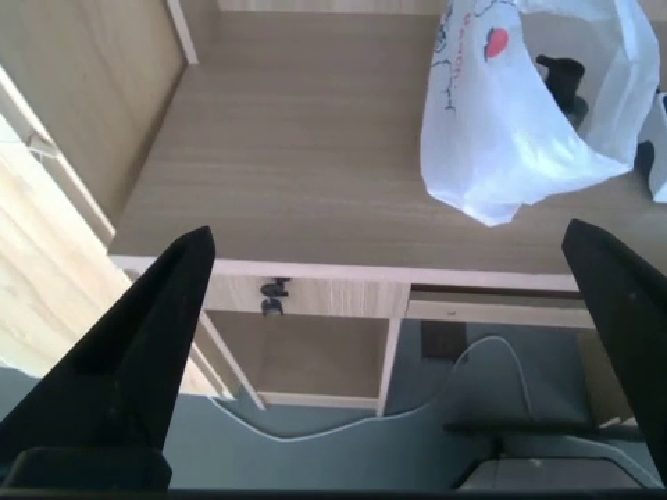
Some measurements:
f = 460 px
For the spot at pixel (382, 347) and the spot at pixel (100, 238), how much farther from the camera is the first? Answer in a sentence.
That's about 34.3 cm.

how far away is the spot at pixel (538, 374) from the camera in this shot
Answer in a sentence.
The spot at pixel (538, 374) sits about 109.1 cm away.

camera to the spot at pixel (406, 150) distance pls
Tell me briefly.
55.0 cm.

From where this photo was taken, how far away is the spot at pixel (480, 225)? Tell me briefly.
48.3 cm from the camera.

